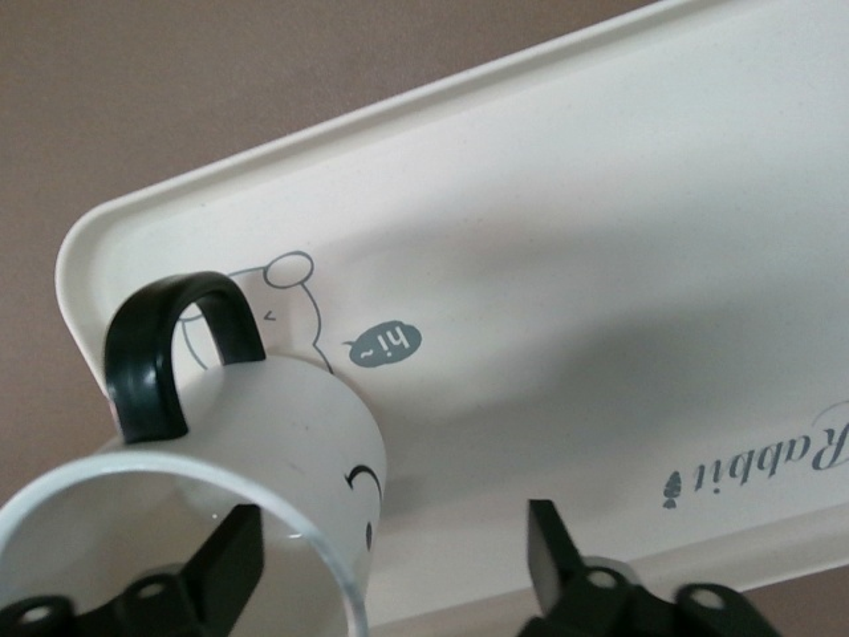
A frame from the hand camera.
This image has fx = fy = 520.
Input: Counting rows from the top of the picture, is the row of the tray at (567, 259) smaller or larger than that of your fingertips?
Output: smaller
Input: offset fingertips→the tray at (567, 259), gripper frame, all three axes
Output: right: 6.0 cm, up: 8.3 cm and forward: 2.8 cm
